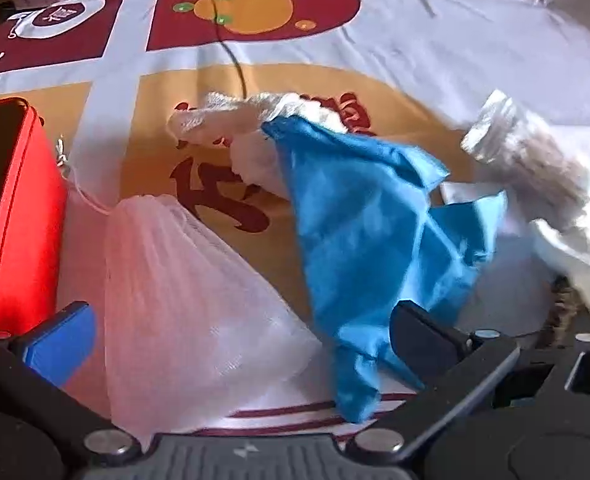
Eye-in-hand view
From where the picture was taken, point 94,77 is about 32.7 centimetres away.
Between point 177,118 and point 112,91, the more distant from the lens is point 112,91.
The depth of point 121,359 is 17.3 centimetres.
